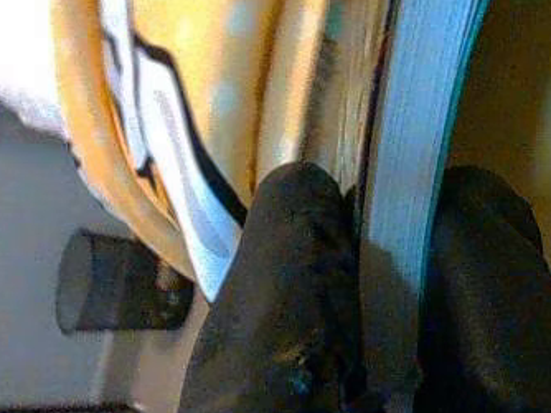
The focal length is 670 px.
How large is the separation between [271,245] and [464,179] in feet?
0.081

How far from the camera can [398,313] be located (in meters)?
0.075

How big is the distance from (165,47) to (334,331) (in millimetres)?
162

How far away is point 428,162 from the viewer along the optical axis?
7.2 centimetres

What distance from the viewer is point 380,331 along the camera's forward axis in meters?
0.076

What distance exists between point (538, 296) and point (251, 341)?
0.028 meters

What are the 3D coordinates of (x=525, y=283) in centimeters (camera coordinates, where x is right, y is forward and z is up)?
(2.5, 6.7, -0.8)

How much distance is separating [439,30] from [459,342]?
3.1 centimetres

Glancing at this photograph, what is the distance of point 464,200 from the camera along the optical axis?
7.5cm

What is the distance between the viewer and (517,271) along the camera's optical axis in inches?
2.66

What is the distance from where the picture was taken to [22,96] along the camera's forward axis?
0.740 meters

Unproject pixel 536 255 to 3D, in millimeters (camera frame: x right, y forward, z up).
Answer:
(28, 71, -5)

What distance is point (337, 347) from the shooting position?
6.4cm

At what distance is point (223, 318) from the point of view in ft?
0.227

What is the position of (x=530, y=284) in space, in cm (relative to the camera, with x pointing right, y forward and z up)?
(2.6, 6.7, -0.8)

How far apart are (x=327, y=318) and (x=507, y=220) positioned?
0.024 m

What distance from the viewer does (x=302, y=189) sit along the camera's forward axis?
0.257 ft

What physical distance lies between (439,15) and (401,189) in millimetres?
19
